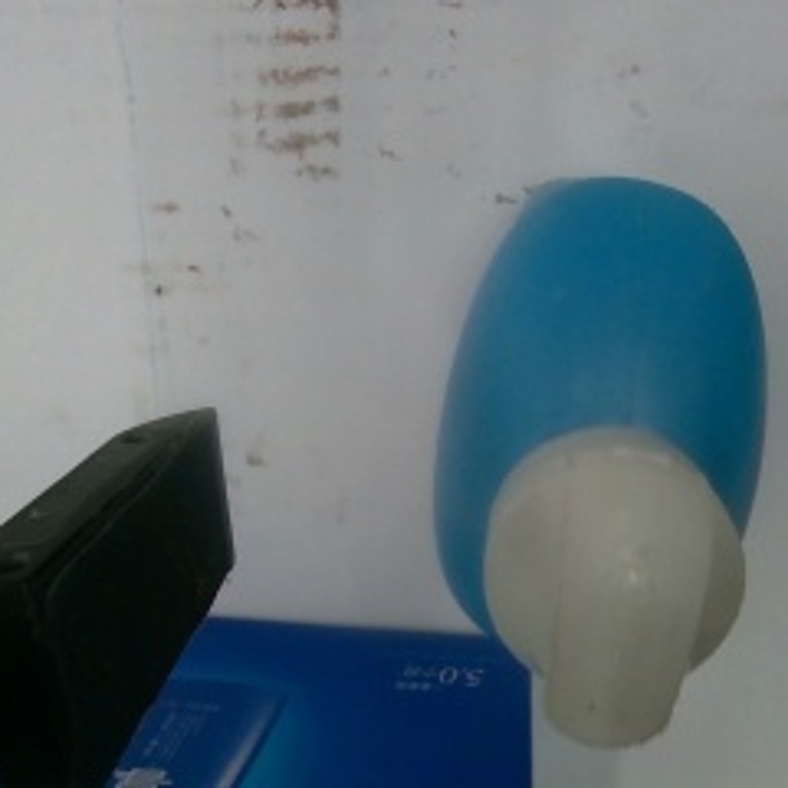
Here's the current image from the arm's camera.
How wide does the pale ribbed cap near 615,477 measure? -> 3.2 cm
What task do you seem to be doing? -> Possibly reaching for a blue container
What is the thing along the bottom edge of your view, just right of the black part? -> It looks like a dark blue printed box or package with pale lettering.
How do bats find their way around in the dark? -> Many bats use echolocation, making calls and listening for the echoes.
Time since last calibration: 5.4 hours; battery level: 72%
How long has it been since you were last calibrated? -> 5.4 hours
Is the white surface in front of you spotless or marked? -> Marked with brownish smudges
